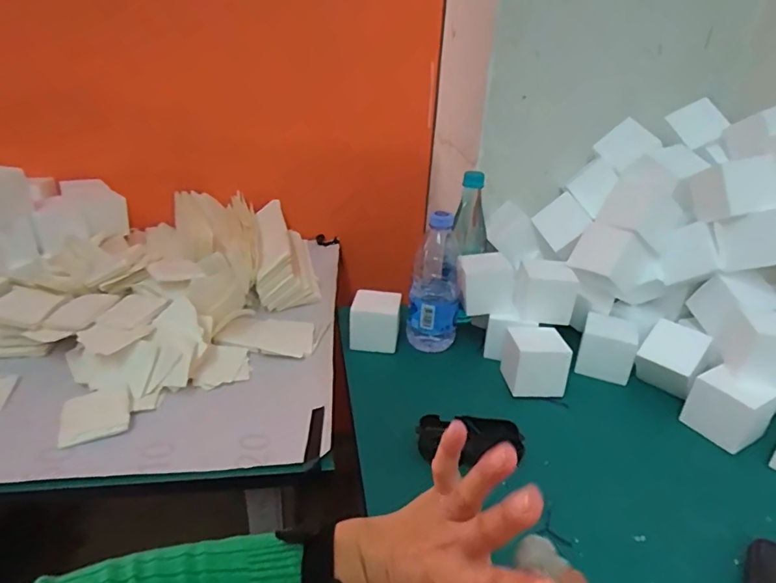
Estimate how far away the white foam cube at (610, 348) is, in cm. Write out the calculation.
Opposite edges: (616, 317), (600, 379)
True size ≈ 8.8 cm
Size in pixels = √((616 - 600)² + (379 - 317)²) = 64 px
Focal length ≈ 510 px
Depth = focal length × true size / size in pixels = 510 × 8.8 / 64 = 70.1 cm
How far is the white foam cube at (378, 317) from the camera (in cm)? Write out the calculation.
Opposite edges: (375, 290), (375, 352)
True size ≈ 9.1 cm
Size in pixels = 352 - 290 = 62 px
Depth = focal length × true size / size in pixels = 510 × 9.1 / 62 = 74.9 cm
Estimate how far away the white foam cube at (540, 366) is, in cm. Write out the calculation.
Opposite edges: (500, 361), (571, 361)
True size ≈ 9.2 cm
Size in pixels = 571 - 500 = 71 px
Depth = focal length × true size / size in pixels = 510 × 9.2 / 71 = 66.1 cm
